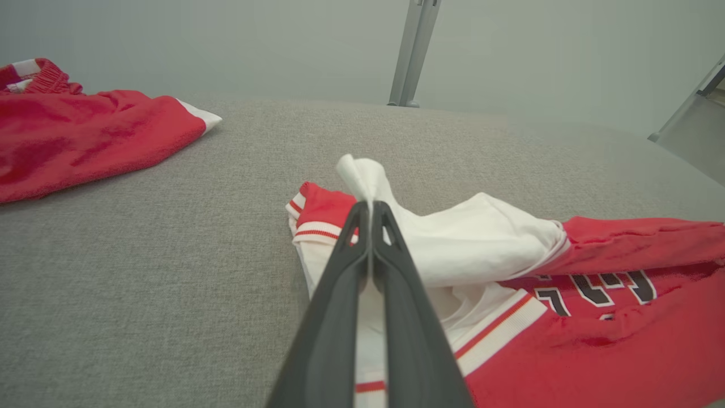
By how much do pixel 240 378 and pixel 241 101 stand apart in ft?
0.961

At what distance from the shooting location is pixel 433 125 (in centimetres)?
35.0

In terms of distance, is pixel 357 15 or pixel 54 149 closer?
pixel 54 149

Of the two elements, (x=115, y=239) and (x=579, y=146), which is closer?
(x=115, y=239)

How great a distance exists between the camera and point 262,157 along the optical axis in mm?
255

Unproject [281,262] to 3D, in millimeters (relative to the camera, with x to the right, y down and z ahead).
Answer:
(-54, 45, 183)

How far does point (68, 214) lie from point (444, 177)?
12.03 inches

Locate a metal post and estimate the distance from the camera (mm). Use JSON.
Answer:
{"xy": [413, 50], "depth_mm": 544}

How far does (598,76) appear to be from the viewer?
657mm

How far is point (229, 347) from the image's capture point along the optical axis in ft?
0.478

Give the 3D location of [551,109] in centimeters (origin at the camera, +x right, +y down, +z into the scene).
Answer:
(49.0, -22.3, 70.1)

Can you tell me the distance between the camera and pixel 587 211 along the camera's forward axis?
0.904 feet

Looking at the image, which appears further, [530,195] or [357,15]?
[357,15]

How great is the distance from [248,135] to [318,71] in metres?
0.328

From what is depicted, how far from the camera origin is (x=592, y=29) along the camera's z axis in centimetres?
57.6

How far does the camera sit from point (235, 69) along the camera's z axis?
1.716 feet

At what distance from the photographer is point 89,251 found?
16.7 centimetres

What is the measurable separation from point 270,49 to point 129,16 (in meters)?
0.233
